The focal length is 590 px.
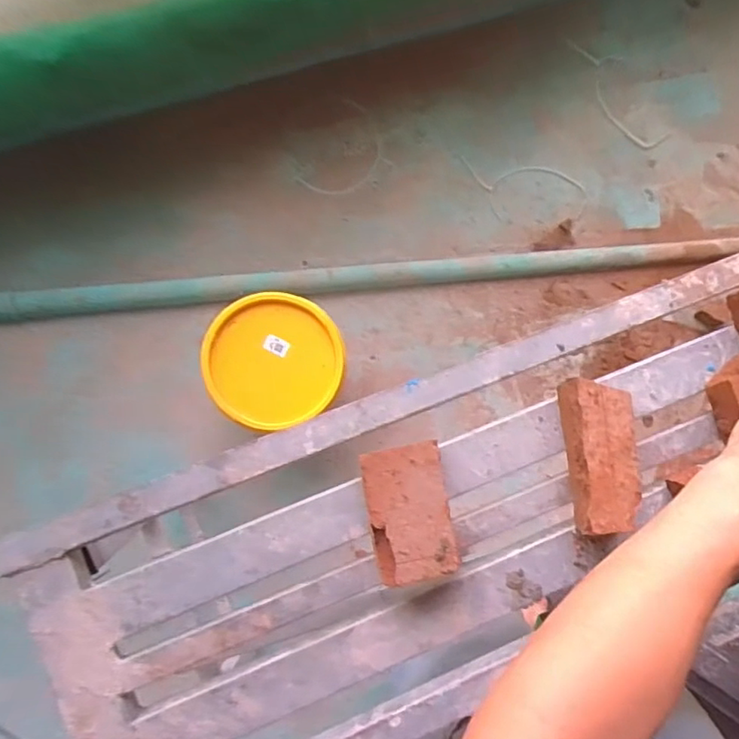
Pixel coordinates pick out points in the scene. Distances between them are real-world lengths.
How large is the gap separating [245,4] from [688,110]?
105.2cm

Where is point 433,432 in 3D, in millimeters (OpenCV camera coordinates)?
(138, 135, 1251)

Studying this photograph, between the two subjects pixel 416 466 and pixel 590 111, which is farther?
pixel 590 111

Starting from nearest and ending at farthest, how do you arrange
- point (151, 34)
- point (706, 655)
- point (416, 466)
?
point (416, 466) → point (706, 655) → point (151, 34)

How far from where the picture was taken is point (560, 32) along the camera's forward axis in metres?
1.42

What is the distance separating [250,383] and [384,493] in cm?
63.2

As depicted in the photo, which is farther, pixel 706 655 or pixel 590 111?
pixel 590 111

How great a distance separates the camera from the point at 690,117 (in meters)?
1.44

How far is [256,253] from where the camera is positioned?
4.565 ft

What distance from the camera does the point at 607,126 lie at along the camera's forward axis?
1.38m

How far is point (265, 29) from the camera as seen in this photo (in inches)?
46.23

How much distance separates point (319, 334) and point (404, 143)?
0.58 meters

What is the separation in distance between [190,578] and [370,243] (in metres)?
0.98

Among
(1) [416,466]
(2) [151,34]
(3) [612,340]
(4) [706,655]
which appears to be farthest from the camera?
(3) [612,340]

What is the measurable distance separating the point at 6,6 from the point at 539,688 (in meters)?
1.30

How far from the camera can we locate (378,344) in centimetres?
129.9

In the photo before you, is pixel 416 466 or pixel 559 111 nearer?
pixel 416 466

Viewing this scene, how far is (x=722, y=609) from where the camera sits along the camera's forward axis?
1.16 meters

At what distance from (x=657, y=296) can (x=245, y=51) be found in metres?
1.02

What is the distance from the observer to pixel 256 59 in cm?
125.1

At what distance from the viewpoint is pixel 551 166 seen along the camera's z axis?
1.36 meters

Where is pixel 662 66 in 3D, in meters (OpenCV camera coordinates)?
(0.712, -0.732, 1.431)

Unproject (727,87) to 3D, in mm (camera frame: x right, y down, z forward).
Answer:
(884, -696, 1440)
